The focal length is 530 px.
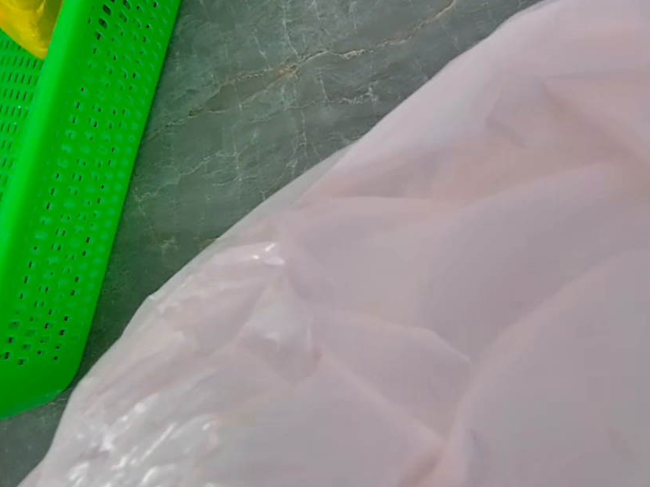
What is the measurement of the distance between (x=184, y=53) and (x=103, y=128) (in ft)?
0.26

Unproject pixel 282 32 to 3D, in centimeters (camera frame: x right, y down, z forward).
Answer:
(-2.4, -12.0, 32.9)

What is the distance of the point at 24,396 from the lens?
29.5 cm

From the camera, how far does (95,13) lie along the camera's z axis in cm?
28.1

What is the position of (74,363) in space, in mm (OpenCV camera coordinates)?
(-149, 68, 328)

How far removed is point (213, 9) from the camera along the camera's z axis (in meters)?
0.35

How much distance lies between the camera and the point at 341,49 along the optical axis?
31.1cm

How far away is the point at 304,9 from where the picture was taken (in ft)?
1.07

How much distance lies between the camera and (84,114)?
0.29 metres

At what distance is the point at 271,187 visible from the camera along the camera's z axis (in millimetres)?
310

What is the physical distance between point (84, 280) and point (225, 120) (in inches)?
4.78

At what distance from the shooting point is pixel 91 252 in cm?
32.1

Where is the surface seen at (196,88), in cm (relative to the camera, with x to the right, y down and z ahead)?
(-8.0, -9.2, 34.7)

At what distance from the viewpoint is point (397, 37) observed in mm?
299
